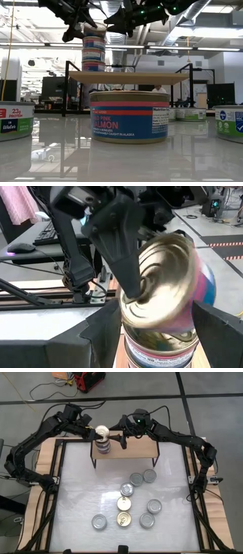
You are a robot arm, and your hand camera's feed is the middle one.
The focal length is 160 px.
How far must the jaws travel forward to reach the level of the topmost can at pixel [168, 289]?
0.020 metres

